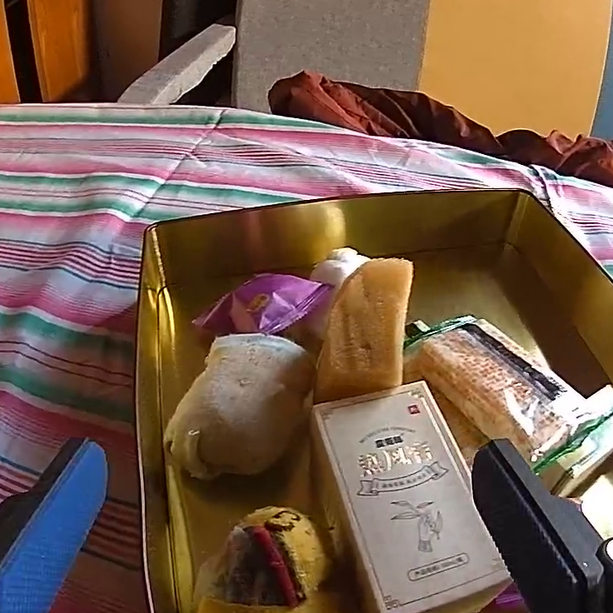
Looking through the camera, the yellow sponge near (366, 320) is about 22 centimetres away.
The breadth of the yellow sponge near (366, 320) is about 3 centimetres.
